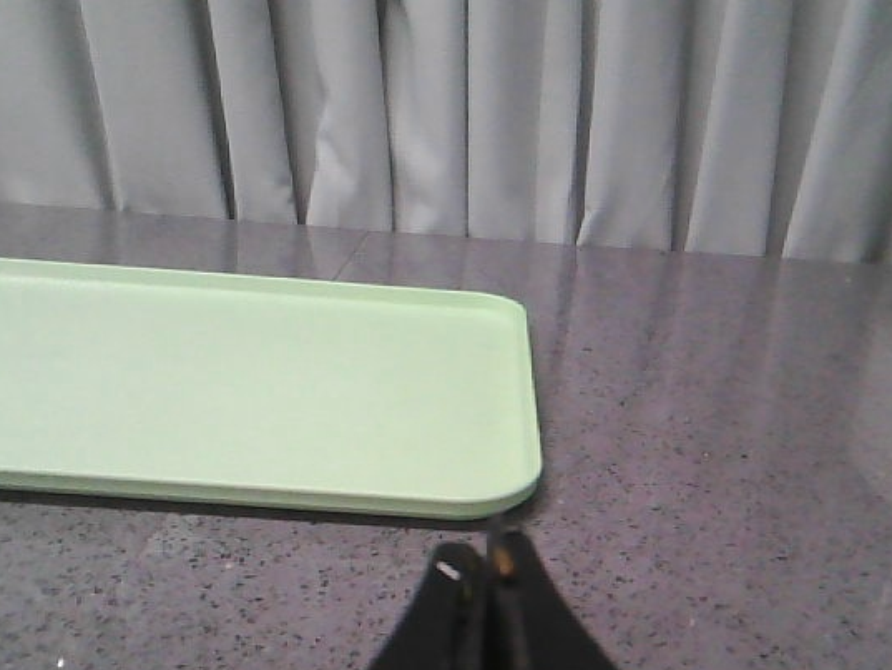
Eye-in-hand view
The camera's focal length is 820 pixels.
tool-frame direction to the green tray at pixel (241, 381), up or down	down
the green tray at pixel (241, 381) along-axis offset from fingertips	0.283 m
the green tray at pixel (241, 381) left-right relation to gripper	left
